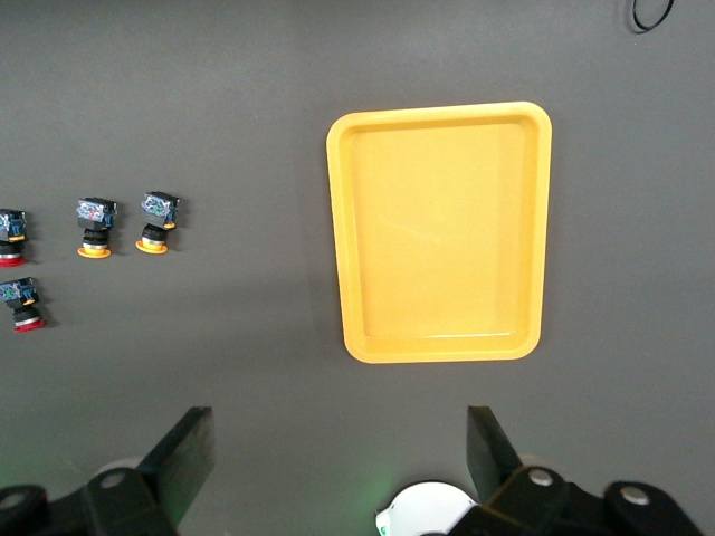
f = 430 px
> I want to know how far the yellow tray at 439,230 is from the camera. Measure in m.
about 0.572 m
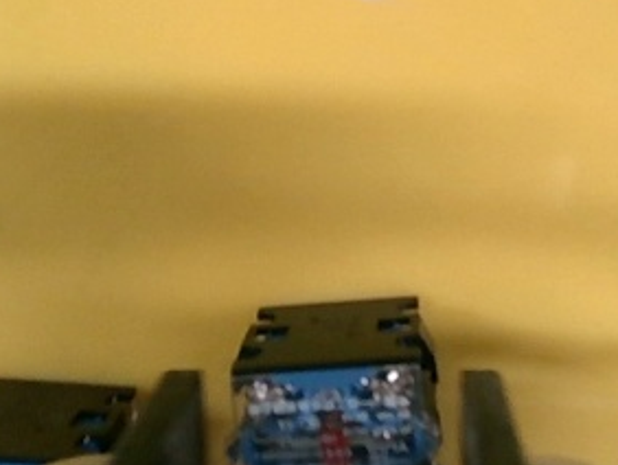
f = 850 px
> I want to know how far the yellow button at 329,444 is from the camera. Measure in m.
about 0.143 m
